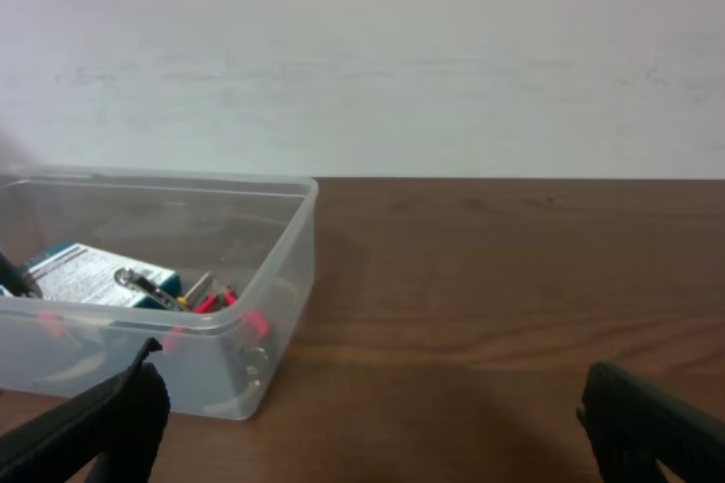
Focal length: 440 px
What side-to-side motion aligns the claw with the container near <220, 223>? Around 14 centimetres left.
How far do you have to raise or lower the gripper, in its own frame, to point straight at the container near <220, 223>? Move 8 centimetres down.
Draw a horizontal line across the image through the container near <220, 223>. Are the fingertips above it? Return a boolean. False.
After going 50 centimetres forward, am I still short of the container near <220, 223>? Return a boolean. false
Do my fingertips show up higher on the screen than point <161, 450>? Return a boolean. True.
